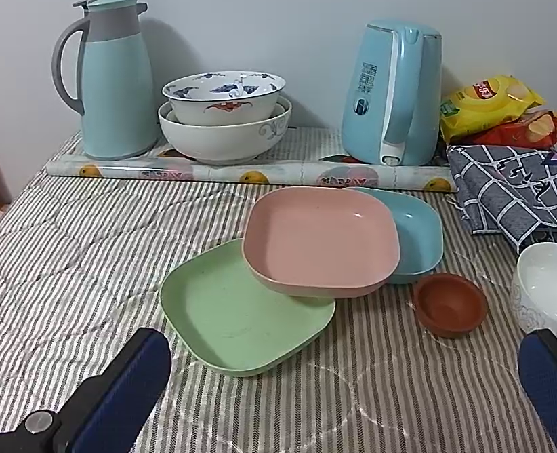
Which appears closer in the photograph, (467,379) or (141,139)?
(467,379)

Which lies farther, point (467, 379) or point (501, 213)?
point (501, 213)

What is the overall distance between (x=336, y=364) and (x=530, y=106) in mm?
493

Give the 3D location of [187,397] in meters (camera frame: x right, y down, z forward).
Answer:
(-0.078, 0.138, 0.315)

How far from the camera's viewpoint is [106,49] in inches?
20.42

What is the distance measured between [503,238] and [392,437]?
1.002 ft

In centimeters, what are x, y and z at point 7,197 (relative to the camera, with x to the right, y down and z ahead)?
(-64.8, -6.2, 83.5)

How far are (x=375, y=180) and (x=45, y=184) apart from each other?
487mm

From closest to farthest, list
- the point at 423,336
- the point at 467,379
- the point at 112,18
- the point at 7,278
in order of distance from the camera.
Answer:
1. the point at 467,379
2. the point at 423,336
3. the point at 7,278
4. the point at 112,18

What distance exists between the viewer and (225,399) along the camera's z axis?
0.314 m

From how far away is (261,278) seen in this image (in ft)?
1.136

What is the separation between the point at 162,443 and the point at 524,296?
1.069ft

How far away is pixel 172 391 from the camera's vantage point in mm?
320

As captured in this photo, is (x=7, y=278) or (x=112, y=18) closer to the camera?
(x=7, y=278)

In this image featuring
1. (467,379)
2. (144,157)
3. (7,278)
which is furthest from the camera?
(144,157)

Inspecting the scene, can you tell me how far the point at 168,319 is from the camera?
343 millimetres

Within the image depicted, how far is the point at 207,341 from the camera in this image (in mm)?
360

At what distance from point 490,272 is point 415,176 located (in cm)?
17.0

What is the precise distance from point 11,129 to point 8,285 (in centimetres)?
49.7

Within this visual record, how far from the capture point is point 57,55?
0.496 m

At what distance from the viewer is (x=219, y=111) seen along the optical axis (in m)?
0.518

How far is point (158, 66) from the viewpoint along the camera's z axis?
659mm

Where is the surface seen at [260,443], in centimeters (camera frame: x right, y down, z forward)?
(-1.9, 16.3, 28.6)
